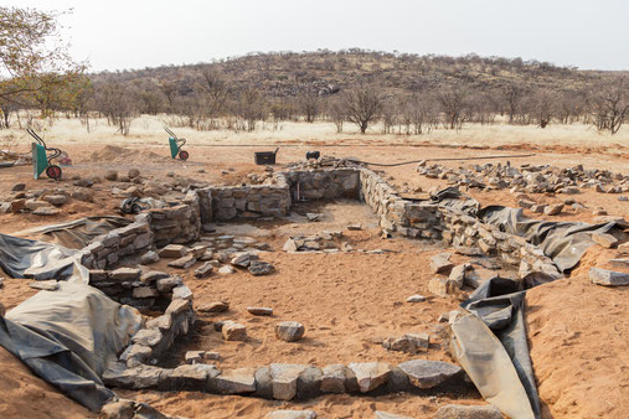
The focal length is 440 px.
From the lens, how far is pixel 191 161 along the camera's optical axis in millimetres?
15026

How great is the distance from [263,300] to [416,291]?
201 centimetres

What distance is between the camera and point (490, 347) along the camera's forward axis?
144 inches

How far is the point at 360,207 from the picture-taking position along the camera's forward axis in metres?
12.0

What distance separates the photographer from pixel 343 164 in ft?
46.2

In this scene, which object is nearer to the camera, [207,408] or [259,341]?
[207,408]

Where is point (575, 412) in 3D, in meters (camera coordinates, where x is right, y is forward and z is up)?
(1.75, 2.90, -1.36)

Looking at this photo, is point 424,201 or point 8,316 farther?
point 424,201

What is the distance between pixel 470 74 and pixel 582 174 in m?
42.9

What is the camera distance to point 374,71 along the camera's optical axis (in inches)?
1988

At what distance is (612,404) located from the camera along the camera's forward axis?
2.80 metres

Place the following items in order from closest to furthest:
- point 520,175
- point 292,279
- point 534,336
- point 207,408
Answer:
point 207,408 < point 534,336 < point 292,279 < point 520,175

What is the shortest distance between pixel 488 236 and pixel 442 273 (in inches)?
52.5

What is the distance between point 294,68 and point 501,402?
52965mm

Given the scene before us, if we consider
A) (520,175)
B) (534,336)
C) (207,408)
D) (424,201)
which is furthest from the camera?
(520,175)

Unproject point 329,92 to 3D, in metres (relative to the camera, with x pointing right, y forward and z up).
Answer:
(1.53, 44.21, 11.92)

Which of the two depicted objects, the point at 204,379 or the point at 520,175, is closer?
the point at 204,379

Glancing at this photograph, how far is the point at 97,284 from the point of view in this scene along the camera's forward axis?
209 inches

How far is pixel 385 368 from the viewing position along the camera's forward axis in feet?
11.5

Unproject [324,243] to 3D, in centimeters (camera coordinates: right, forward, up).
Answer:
(19, 812, -64)

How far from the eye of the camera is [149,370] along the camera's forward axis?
11.6ft

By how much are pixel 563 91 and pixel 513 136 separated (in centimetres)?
2682

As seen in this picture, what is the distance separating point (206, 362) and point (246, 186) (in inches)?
279
